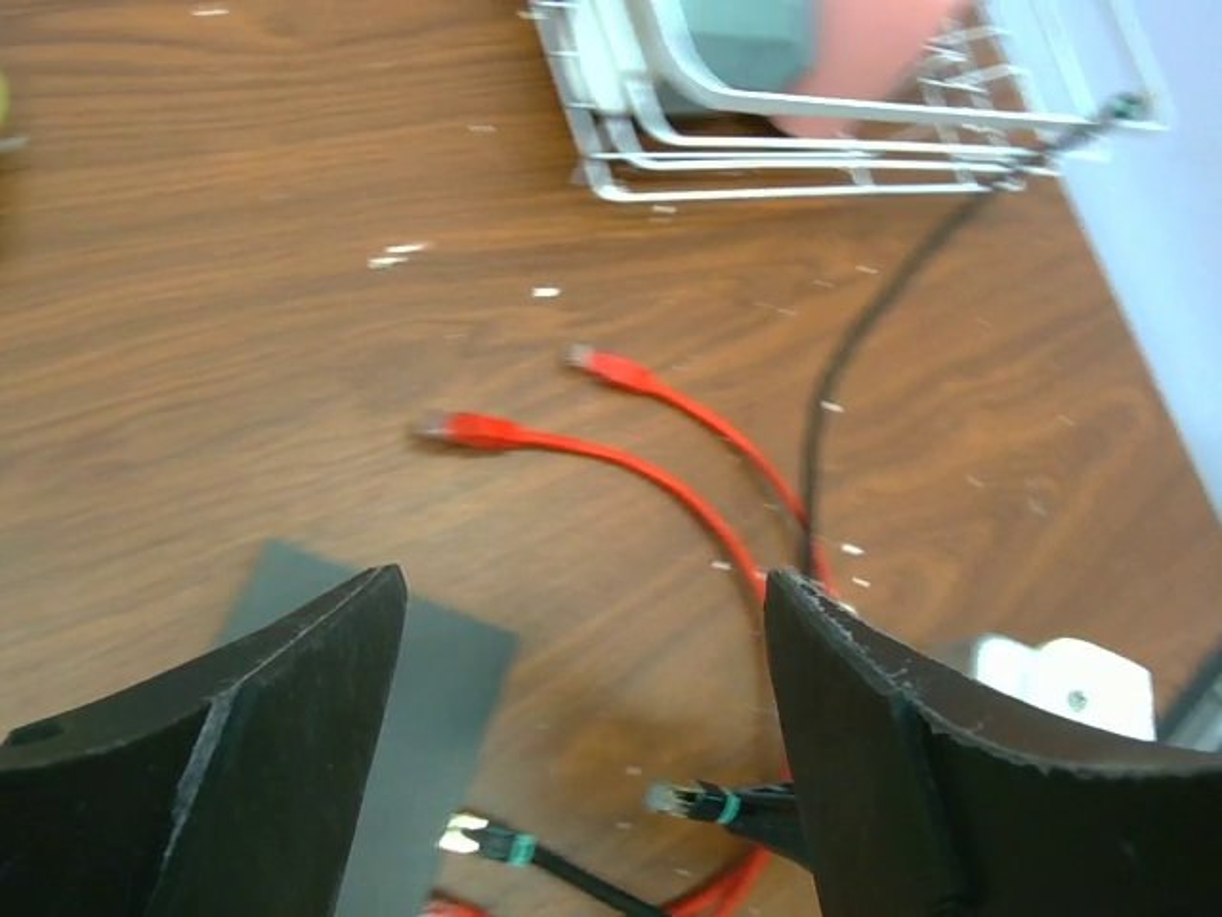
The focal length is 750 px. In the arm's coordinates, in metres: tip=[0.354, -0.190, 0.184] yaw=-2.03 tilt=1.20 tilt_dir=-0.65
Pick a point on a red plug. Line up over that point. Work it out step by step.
Red plug: at (617, 371)
Where the gripper would land: (424, 641)
Offset right in the image ≈ 0.086 m
Offset up in the image ≈ 0.132 m
Image right, in the arm's axes = (cos(yaw), sin(yaw)) = (cos(-2.03), sin(-2.03)) = (-0.443, -0.896)
Image up, in the arm's axes = (-sin(yaw), cos(yaw)) = (0.896, -0.443)
Move = offset right · image right + offset up · image up = 0.086 · (-0.443, -0.896) + 0.132 · (0.896, -0.443) = (0.080, -0.136) m
Goal = tip + move = (0.354, -0.190) + (0.080, -0.136) = (0.434, -0.326) m
Distance to move = √(0.080² + (-0.136)²) = 0.158 m
Lined up already (within 0.02 m)? 0.158 ≥ 0.02, so no
